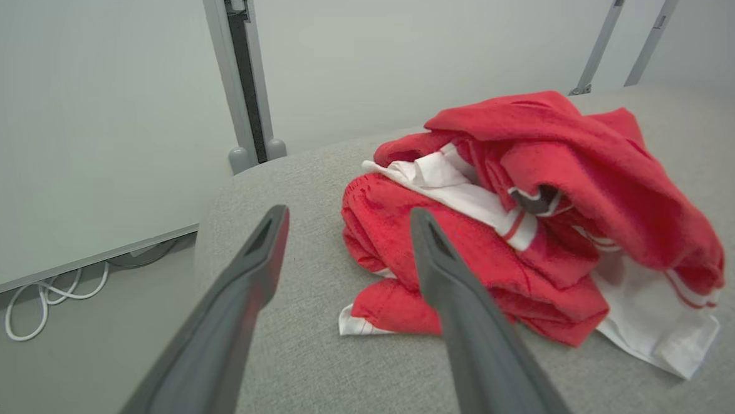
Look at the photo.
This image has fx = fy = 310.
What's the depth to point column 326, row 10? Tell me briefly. It's about 20.7 inches away.
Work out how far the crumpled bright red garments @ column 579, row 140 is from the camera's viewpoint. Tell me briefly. Roughly 5.8 inches.
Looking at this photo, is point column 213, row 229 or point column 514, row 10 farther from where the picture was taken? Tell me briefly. Looks like point column 514, row 10.
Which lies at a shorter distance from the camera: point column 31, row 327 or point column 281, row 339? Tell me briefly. The closer one is point column 281, row 339.
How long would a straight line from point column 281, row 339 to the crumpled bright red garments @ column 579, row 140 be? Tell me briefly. Around 8.1 inches.
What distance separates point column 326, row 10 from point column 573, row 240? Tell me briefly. That's roughly 21.4 inches.
